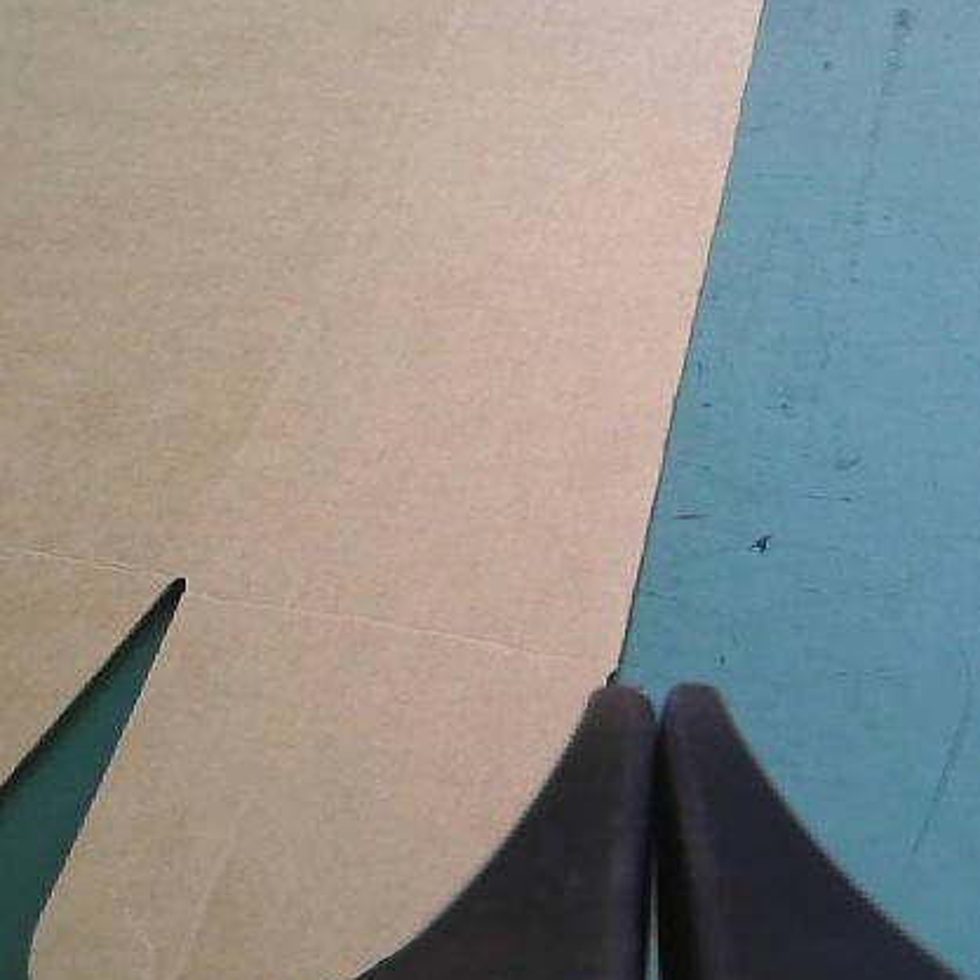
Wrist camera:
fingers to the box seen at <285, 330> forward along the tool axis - 7.7 in.
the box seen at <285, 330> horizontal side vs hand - Left.
